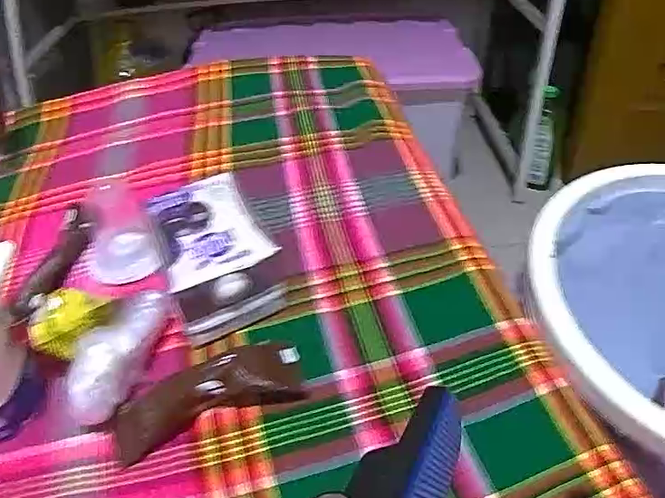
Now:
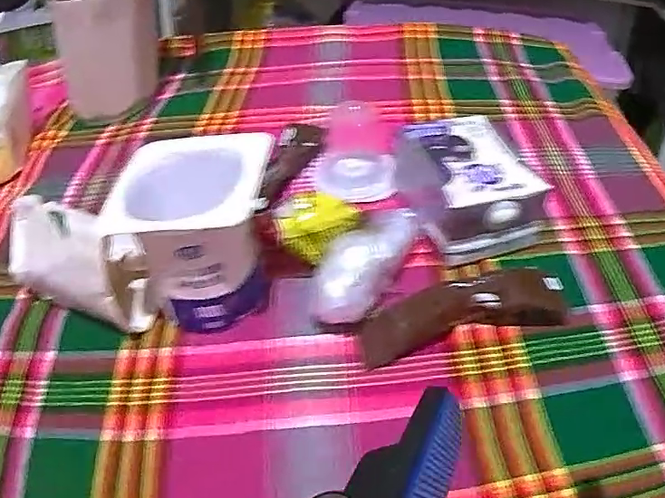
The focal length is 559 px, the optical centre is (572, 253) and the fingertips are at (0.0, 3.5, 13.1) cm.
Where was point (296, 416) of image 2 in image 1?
out of view
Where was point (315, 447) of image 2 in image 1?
out of view
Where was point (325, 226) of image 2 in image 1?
[73, 326]
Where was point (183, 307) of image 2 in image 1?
out of view
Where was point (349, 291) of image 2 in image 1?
[89, 394]
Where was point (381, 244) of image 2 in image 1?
[122, 337]
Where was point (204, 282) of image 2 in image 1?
out of view
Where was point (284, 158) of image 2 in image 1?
[61, 246]
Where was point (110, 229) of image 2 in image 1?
out of view
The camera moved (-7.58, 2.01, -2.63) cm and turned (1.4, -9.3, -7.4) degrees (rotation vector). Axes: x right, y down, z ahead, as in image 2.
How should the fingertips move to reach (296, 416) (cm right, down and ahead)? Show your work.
In image 1: out of view, so can't triangulate
Estimated depth ~ 17.5 cm
Right of the camera ~ -9.8 cm
Down from the camera ~ 5.8 cm
Offset = (right, down, depth) - fingertips = (-9.8, 5.8, 17.5) - (0.0, 3.5, 13.1) = (-9.8, 2.3, 4.4) cm
Between the fingers? no
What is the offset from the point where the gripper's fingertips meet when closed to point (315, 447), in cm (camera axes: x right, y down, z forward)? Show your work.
In image 1: out of view, so can't triangulate
Estimated depth ~ 16.9 cm
Right of the camera ~ -8.8 cm
Down from the camera ~ 6.7 cm
Offset = (right, down, depth) - fingertips = (-8.8, 6.7, 16.9) - (0.0, 3.5, 13.1) = (-8.8, 3.2, 3.8) cm
Between the fingers? no
